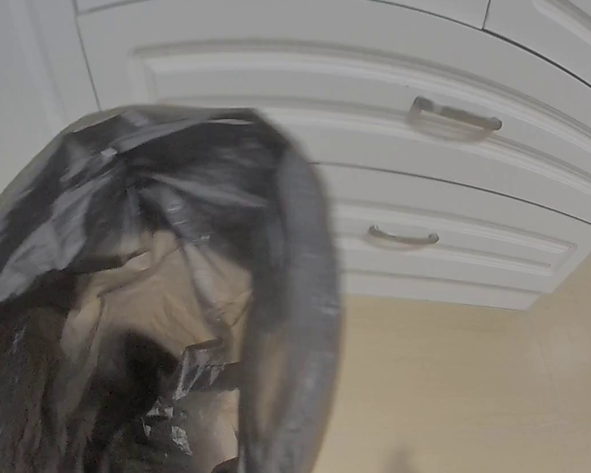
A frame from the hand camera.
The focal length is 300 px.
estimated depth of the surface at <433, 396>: 42 cm
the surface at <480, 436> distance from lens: 38 cm
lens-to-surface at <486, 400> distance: 42 cm
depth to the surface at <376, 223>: 43 cm
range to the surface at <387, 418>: 39 cm
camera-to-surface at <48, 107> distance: 28 cm
